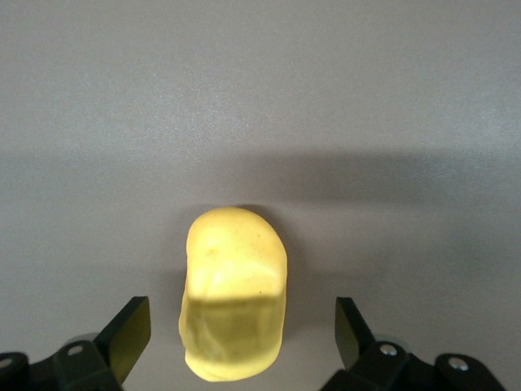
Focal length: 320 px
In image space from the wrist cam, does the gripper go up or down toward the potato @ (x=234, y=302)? up
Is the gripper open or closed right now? It's open.
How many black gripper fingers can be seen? There are two black gripper fingers.
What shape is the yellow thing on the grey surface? It's a lumpy, rounded oblong.
